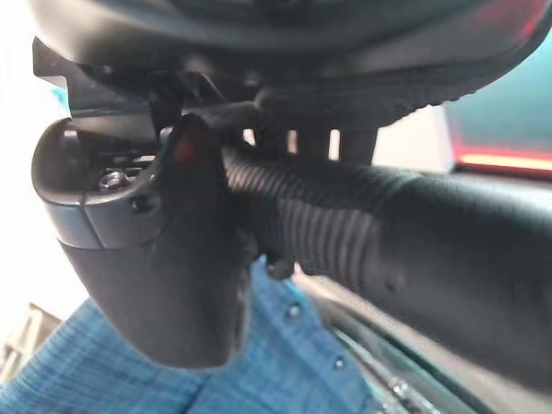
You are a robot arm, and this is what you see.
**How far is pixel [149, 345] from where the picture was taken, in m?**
0.081 m.

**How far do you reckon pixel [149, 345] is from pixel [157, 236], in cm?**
4.2 cm.

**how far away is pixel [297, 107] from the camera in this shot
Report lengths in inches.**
2.6 in.

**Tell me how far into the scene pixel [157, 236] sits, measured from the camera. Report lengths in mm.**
61 mm.

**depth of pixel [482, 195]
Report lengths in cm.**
6.0 cm.

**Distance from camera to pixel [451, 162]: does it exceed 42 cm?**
Yes.

